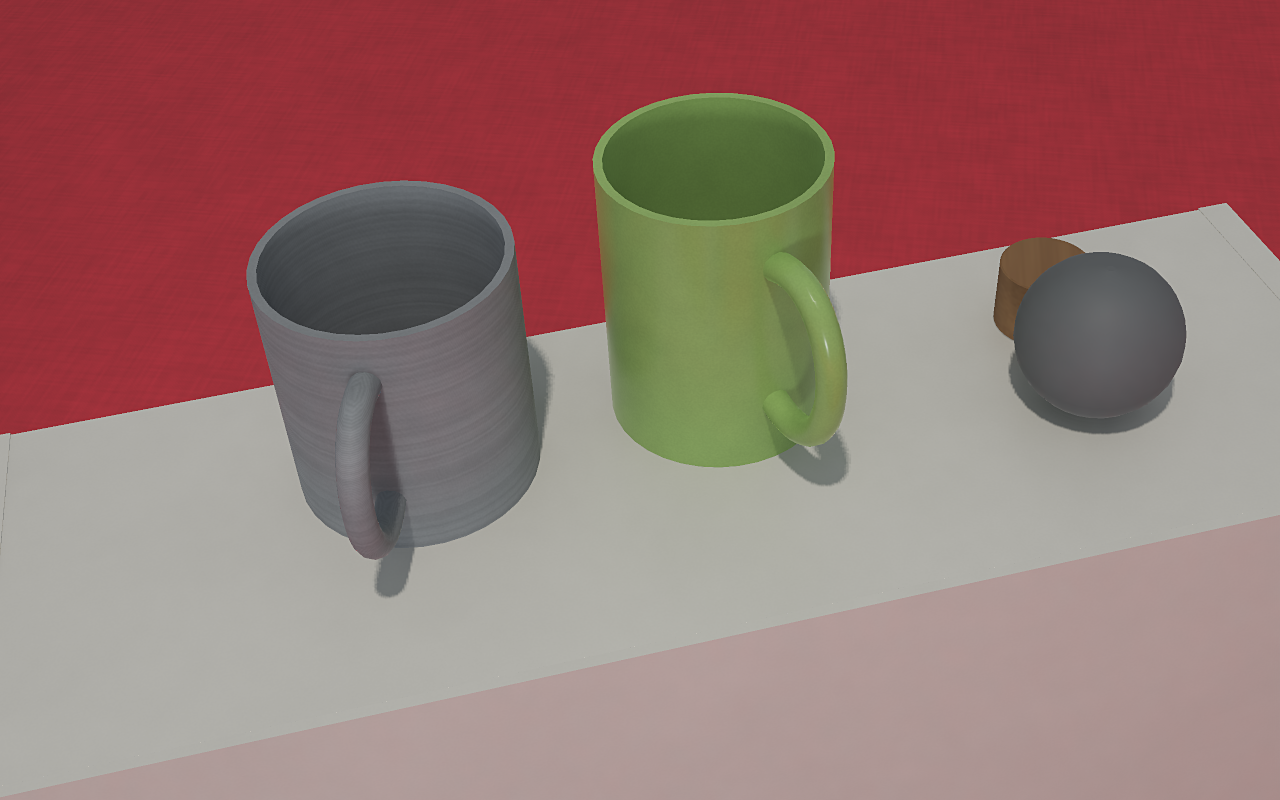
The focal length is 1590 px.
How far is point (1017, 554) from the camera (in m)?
0.51
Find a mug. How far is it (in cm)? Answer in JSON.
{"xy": [402, 381], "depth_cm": 47.8}
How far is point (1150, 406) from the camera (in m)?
0.56
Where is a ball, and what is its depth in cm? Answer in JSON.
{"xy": [1099, 334], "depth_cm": 51.8}
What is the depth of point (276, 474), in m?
0.56
